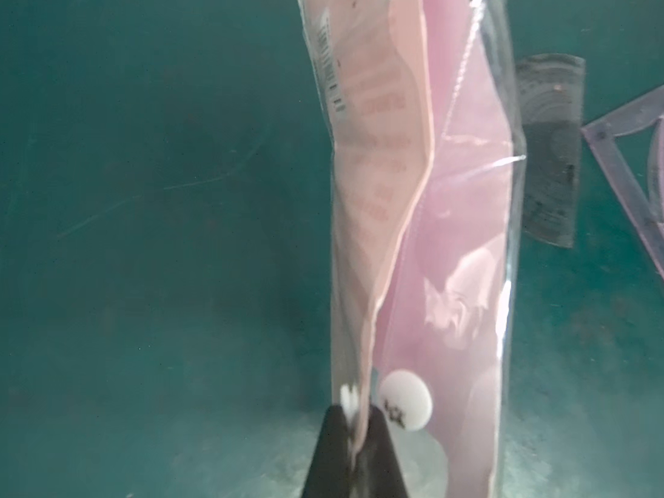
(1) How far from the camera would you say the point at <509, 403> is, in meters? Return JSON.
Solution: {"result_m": 0.192}
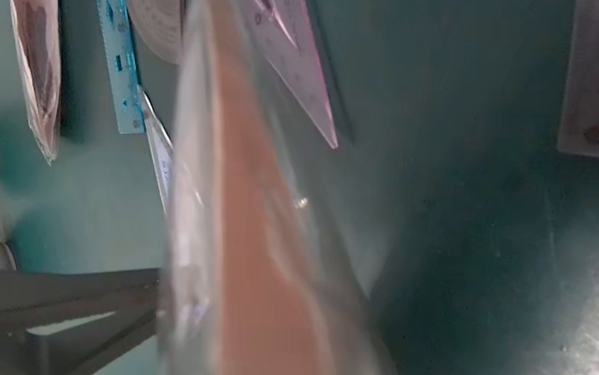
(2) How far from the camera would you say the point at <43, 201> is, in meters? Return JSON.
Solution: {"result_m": 0.418}
